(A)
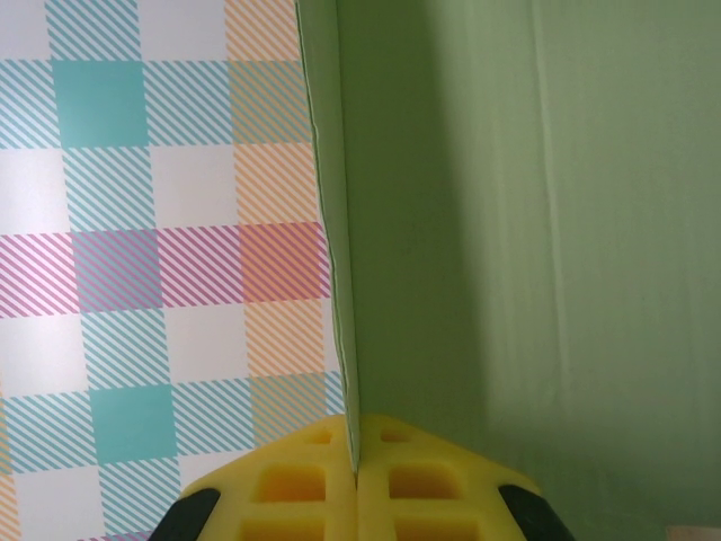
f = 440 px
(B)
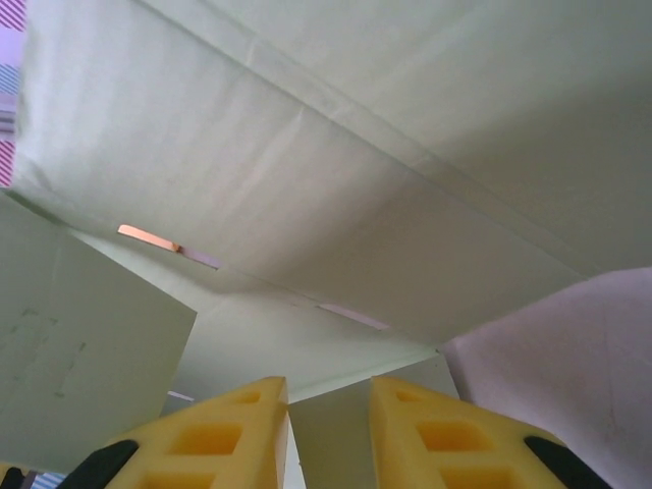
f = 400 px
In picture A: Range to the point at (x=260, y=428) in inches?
about 20 inches

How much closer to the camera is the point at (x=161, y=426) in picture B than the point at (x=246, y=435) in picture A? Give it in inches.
18 inches

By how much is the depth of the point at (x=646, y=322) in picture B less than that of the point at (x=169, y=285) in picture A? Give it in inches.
16 inches

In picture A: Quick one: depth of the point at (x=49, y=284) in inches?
about 19 inches

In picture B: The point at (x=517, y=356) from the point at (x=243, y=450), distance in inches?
about 3 inches

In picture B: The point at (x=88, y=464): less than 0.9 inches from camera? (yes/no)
no

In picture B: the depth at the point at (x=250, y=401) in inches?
about 3 inches

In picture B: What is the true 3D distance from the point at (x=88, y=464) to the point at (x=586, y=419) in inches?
about 4 inches

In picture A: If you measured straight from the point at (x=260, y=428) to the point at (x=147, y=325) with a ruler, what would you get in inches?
about 7 inches

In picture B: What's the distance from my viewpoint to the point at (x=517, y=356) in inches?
about 4 inches

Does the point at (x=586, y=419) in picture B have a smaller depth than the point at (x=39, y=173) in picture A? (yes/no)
yes

